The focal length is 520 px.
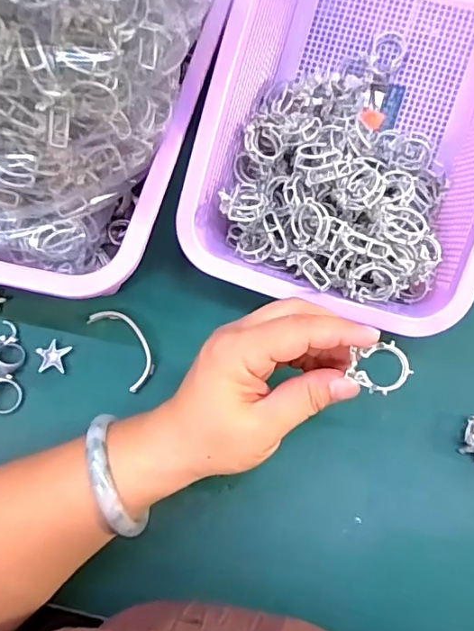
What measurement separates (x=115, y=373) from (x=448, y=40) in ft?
1.09

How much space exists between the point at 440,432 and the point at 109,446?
0.721ft

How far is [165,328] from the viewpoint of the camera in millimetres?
375

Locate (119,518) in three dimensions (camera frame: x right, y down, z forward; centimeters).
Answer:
(-6.0, 10.4, 26.5)

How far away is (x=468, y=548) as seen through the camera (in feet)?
1.06

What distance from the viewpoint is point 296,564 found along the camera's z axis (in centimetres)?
32.3

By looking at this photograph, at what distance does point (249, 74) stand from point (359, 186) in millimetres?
108

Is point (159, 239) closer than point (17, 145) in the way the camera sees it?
No

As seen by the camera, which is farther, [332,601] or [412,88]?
[412,88]

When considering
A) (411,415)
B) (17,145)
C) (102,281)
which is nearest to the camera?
(17,145)

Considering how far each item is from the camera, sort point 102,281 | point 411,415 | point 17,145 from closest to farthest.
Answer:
point 17,145 → point 102,281 → point 411,415

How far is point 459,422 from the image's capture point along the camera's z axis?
1.162 feet

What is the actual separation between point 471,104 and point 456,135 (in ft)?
0.07

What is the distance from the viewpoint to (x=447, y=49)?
0.38 meters

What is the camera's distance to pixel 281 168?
0.37 metres

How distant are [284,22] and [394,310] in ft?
0.72

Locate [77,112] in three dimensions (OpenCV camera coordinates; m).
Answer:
(-0.081, -0.102, 0.265)

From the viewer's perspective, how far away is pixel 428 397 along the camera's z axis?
0.36m

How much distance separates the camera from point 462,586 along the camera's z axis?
1.041 feet

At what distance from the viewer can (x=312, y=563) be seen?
322mm

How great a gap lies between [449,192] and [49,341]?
0.987ft

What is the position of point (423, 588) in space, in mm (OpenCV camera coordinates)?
(115, 168, 317)

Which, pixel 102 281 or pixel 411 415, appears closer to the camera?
pixel 102 281
